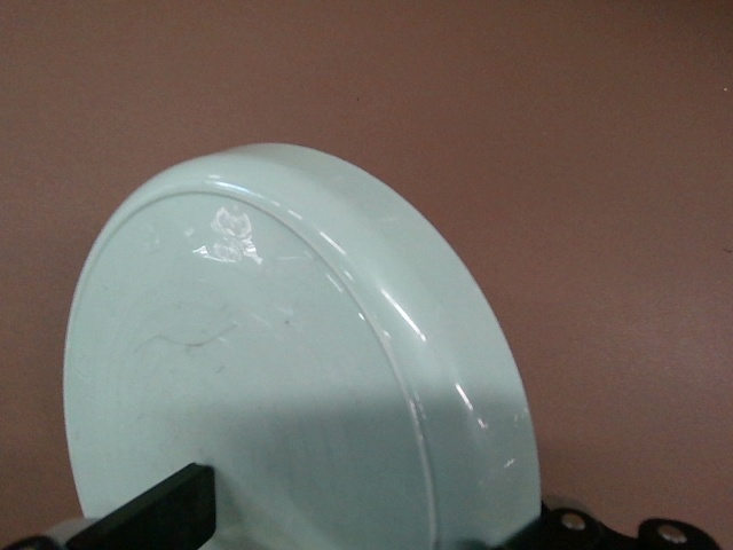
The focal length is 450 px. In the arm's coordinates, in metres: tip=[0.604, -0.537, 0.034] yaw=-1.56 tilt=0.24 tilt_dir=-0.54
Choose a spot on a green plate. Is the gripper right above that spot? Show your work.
Green plate: at (288, 367)
Where the gripper would land: (342, 447)
Offset right in the picture: about -0.017 m
Offset up in the picture: about 0.034 m
Picture right, in the arm's axes = (cos(yaw), sin(yaw)) = (cos(-1.56), sin(-1.56)) = (0.011, -1.000)
Picture up, in the arm's axes = (-sin(yaw), cos(yaw)) = (1.000, 0.011)
Move = offset right * picture right + offset up * picture up = -0.017 * (0.011, -1.000) + 0.034 * (1.000, 0.011) = (0.034, 0.017) m
Goal = tip + move = (0.604, -0.537) + (0.034, 0.017) = (0.638, -0.520) m
Length of the move = sqrt(0.034^2 + 0.017^2) = 0.038 m
Lined up (within 0.02 m)? 0.038 >= 0.02, so no
